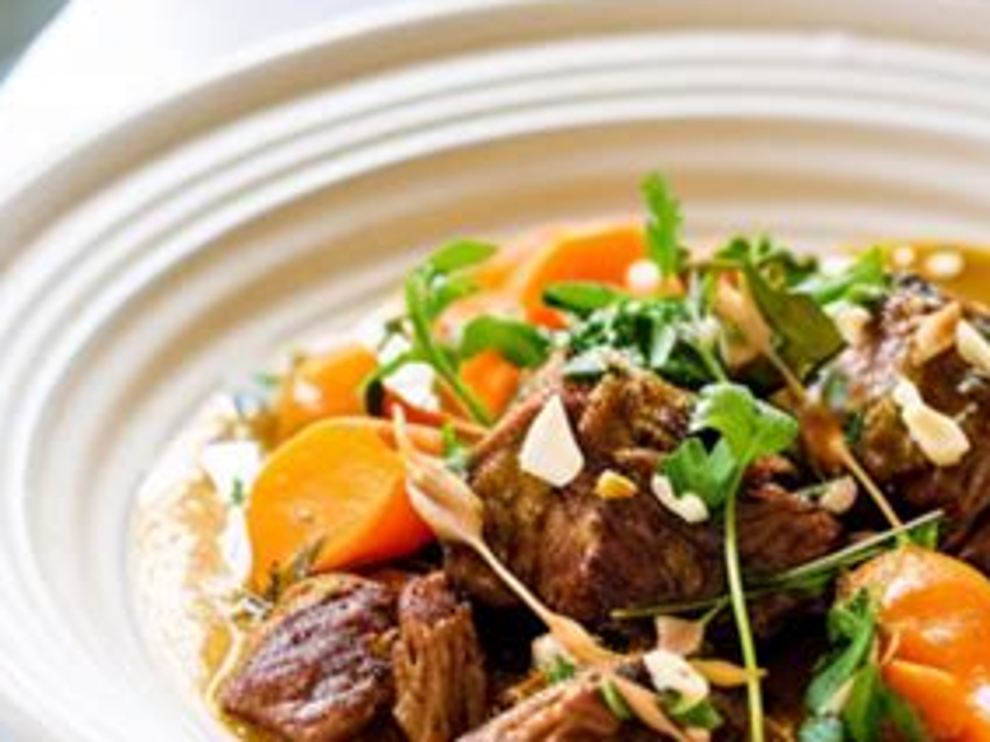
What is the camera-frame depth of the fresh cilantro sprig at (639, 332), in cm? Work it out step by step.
Edge pixels: (557, 338), (719, 338)
Physical size across the view ≈ 2.9 cm
Apparent size = 719 - 557 = 162 px
Focal length ≈ 4890 px
Depth = focal length · physical size / apparent size = 4890 · 2.9 / 162 = 87.5 cm
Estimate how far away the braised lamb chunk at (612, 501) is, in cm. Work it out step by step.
Edge pixels: (529, 392), (761, 586)
Physical size across the view ≈ 5.2 cm
Apparent size = √((761 - 529)² + (586 - 392)²) = 302 px
Depth = focal length · physical size / apparent size = 4890 · 5.2 / 302 = 84.2 cm
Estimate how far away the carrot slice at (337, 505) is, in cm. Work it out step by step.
Edge pixels: (249, 572), (429, 530)
Physical size across the view ≈ 3.3 cm
Apparent size = √((429 - 249)² + (572 - 530)²) = 185 px
Depth = focal length · physical size / apparent size = 4890 · 3.3 / 185 = 87.2 cm
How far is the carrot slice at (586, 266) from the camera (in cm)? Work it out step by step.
Edge pixels: (513, 298), (645, 232)
Physical size across the view ≈ 2.8 cm
Apparent size = √((645 - 513)² + (298 - 232)²) = 148 px
Depth = focal length · physical size / apparent size = 4890 · 2.8 / 148 = 92.5 cm
